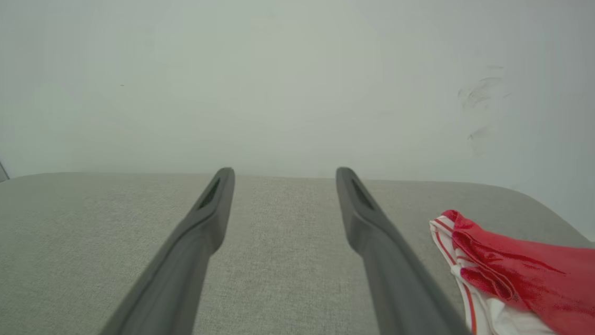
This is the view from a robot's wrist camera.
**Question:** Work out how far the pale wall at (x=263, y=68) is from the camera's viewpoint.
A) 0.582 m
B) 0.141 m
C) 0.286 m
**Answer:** A)

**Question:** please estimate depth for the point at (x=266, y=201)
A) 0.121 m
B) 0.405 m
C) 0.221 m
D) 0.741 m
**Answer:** B)

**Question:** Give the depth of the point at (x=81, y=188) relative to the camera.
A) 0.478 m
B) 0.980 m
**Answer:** A)

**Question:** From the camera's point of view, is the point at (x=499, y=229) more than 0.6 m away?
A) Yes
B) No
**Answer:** B)

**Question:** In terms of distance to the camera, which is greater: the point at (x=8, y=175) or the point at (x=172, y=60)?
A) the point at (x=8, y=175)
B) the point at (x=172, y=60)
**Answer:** A)

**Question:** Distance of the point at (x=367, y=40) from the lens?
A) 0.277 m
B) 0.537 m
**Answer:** B)

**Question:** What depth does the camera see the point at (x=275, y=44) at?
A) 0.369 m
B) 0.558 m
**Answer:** B)

